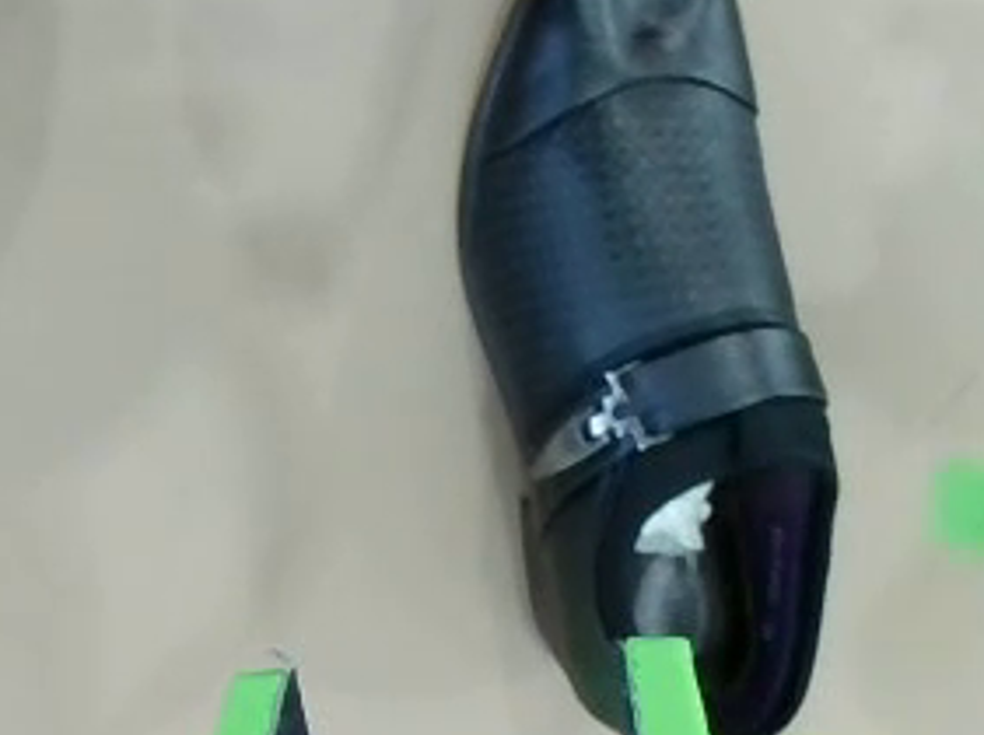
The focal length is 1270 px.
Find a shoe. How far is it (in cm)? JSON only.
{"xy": [621, 239], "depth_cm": 36.0}
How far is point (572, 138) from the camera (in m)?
0.362
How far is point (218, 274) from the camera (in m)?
0.380
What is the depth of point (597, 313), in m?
0.361
